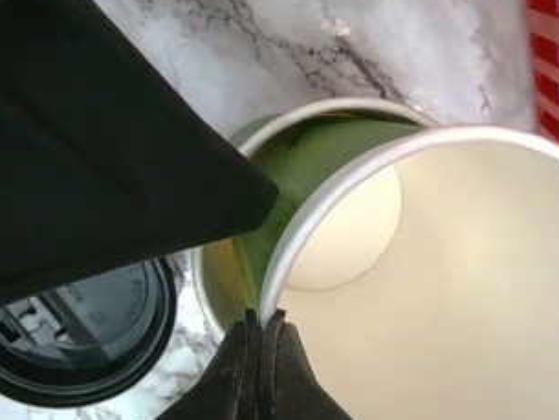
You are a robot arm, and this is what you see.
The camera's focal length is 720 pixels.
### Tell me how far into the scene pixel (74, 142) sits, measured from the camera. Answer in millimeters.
138 millimeters

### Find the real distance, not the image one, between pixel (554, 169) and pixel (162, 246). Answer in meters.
0.088 meters

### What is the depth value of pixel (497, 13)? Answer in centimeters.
29.8 centimeters

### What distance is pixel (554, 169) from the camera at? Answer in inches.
6.3 inches

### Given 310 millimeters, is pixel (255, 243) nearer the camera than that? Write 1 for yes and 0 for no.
1

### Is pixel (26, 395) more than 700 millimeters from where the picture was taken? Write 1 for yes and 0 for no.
0

